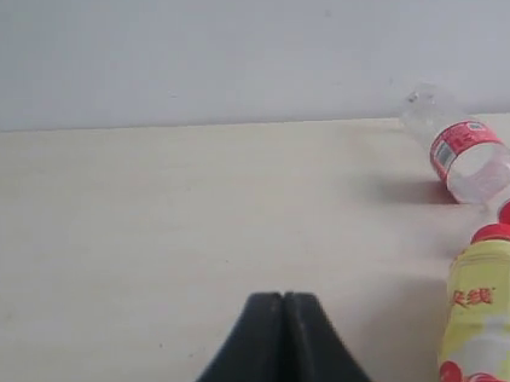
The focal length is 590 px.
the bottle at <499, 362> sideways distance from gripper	right by 0.11 m
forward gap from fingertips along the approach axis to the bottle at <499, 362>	0.15 m
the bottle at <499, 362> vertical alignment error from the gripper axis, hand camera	down by 0.12 m
